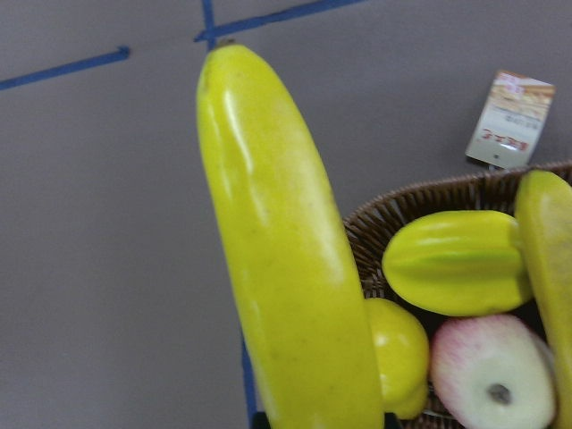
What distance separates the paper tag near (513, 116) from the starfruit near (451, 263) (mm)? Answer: 136 mm
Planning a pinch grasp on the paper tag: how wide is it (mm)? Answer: 43 mm
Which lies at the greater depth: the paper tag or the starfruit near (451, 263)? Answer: the paper tag
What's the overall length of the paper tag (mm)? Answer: 72 mm
